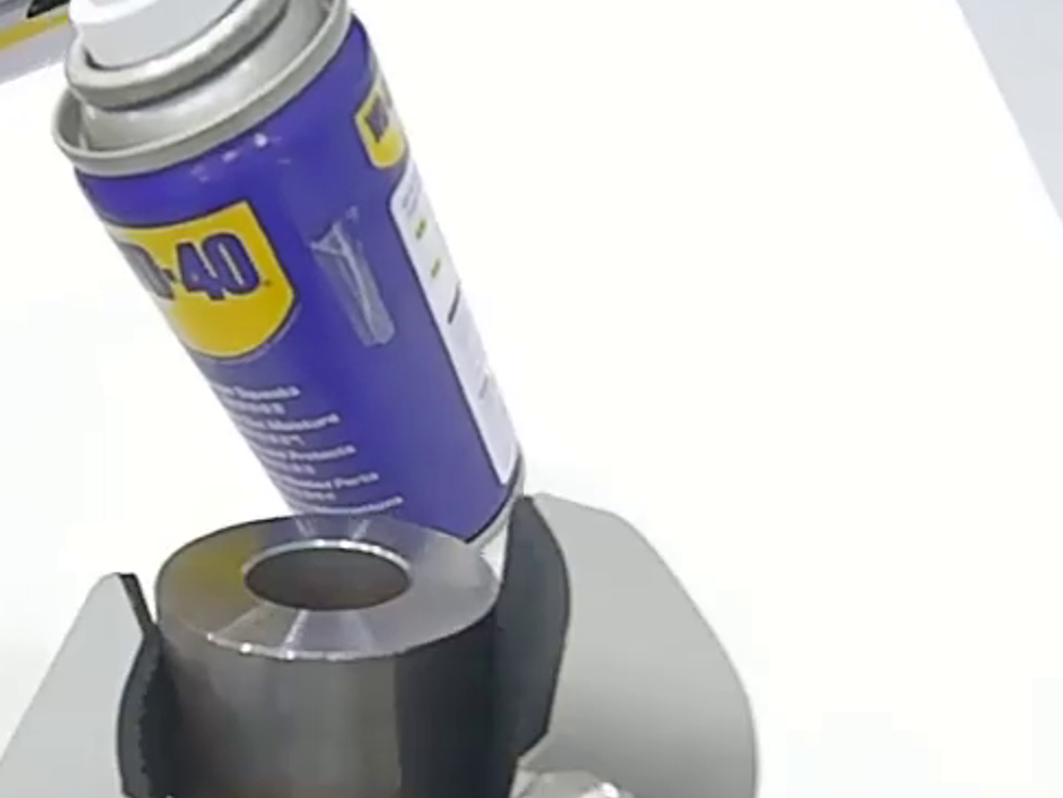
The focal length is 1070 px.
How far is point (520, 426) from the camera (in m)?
0.202
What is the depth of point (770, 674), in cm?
15.6
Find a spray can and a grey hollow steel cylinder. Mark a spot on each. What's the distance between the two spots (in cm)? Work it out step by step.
Spray can: at (231, 130), depth ≈ 12.8 cm
Grey hollow steel cylinder: at (327, 654), depth ≈ 9.3 cm
Difference in the image plane ≈ 6.1 cm
Depth difference = 12.8 − 9.3 = 3.5 cm
Straight-line distance = √(difference in the image plane² + depth difference²) = √(6.1² + 3.5²) = 7.0 cm
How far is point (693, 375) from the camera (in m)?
0.193
